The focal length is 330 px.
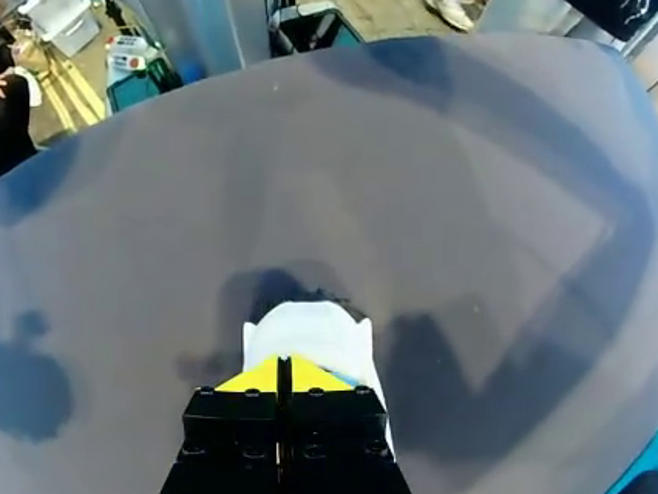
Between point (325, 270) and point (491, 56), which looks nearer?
point (325, 270)

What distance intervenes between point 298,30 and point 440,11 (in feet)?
3.253

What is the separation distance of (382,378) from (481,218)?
0.521 ft

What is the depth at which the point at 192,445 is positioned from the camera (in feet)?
0.214

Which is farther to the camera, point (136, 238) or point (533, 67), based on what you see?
point (533, 67)

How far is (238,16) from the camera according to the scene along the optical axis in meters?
0.477

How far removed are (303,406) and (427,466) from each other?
22.1 centimetres

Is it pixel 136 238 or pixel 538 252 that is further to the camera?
pixel 538 252

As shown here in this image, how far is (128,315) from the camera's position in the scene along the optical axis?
228mm

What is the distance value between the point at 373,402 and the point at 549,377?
0.271 metres

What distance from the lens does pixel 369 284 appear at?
249 mm

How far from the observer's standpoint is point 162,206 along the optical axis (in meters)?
0.248

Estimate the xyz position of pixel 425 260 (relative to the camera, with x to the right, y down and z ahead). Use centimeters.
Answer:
(7.8, 1.1, 25.6)

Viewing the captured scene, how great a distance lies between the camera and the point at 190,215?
0.815 ft

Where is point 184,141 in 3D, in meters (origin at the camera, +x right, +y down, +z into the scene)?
(-0.128, -0.095, 0.261)

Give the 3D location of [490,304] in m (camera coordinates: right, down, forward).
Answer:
(0.139, 0.050, 0.253)

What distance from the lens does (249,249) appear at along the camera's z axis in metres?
0.247

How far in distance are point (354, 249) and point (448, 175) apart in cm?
11.1

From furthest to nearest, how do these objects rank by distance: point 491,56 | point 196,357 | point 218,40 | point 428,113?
point 218,40 → point 491,56 → point 428,113 → point 196,357

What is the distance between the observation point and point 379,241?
25.6 centimetres

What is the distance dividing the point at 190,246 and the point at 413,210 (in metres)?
0.183

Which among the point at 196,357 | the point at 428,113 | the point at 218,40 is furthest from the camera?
the point at 218,40

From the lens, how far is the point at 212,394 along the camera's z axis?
84 millimetres
